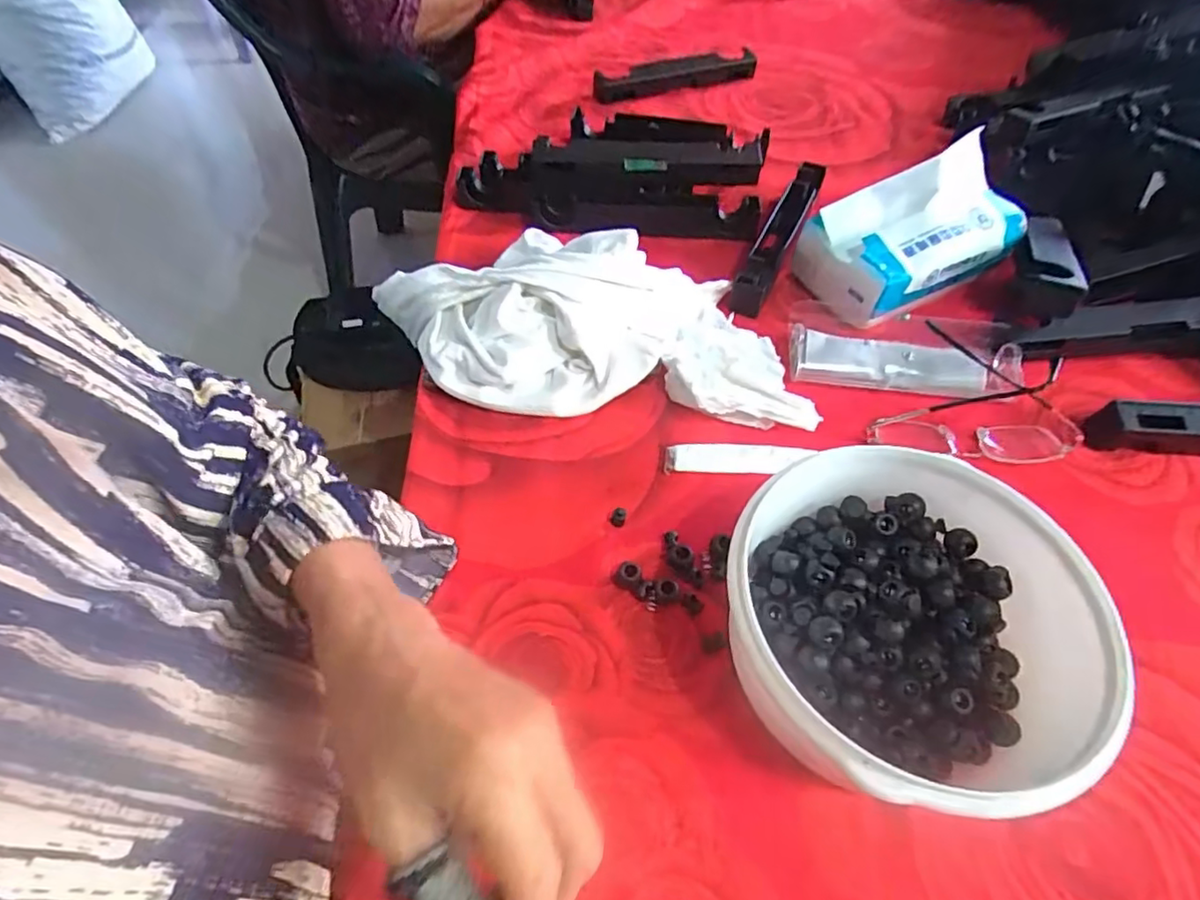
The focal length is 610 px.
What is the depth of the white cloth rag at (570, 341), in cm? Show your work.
Opposite edges: (374, 289), (819, 420)
Actual size ≈ 32.8 cm
Size in pixels = √((819 - 374)² + (420 - 289)²) = 464 px
Distance from the camera = focal length × actual size / size in pixels = 610 × 32.8 / 464 = 43.1 cm
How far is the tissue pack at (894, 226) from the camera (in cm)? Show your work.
Opposite edges: (808, 290), (995, 192)
Actual size ≈ 16.5 cm
Size in pixels = √((995 - 808)² + (290 - 192)²) = 211 px
Distance from the camera = focal length × actual size / size in pixels = 610 × 16.5 / 211 = 47.7 cm
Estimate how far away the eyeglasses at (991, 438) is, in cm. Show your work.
Opposite edges: (875, 419), (1073, 448)
Actual size ≈ 13.5 cm
Size in pixels = √((1073 - 875)² + (448 - 419)²) = 200 px
Distance from the camera = focal length × actual size / size in pixels = 610 × 13.5 / 200 = 41.2 cm
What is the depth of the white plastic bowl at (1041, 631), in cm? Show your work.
Opposite edges: (728, 634), (1127, 634)
Actual size ≈ 19.1 cm
Size in pixels = 1127 - 728 = 399 px
Distance from the camera = focal length × actual size / size in pixels = 610 × 19.1 / 399 = 29.2 cm
